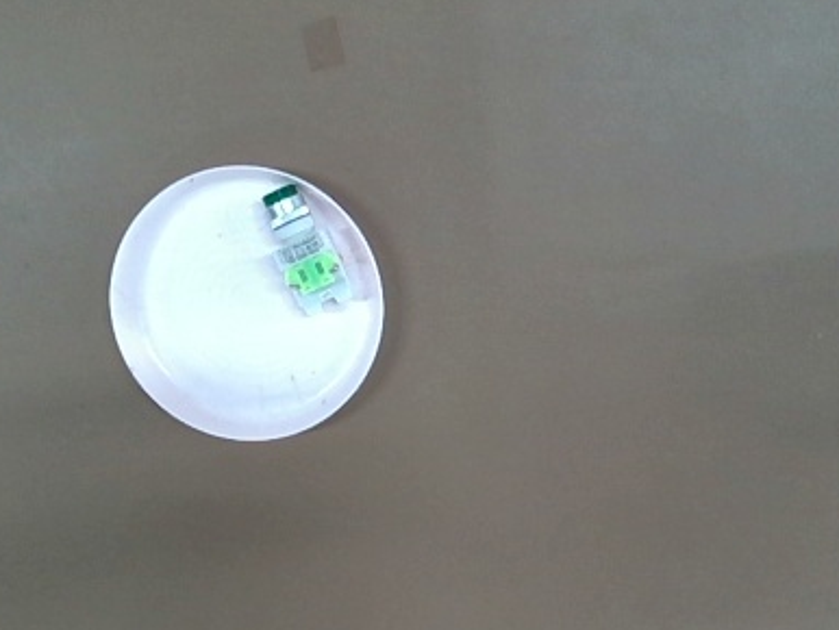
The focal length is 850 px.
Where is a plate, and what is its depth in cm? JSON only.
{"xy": [218, 344], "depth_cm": 58.6}
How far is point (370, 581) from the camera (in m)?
0.617
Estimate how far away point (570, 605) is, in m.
0.611
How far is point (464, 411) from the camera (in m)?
0.587
